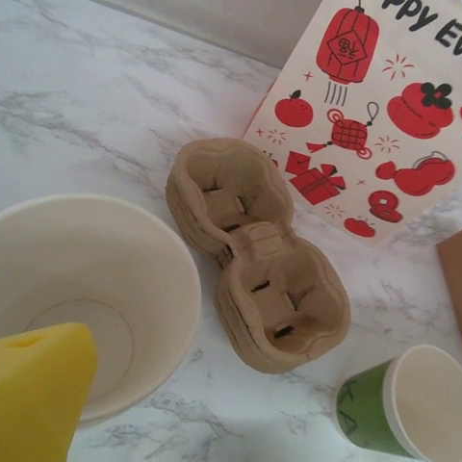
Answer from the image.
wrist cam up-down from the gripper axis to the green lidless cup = down: 228 millimeters
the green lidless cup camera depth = 333 millimeters
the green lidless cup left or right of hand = right
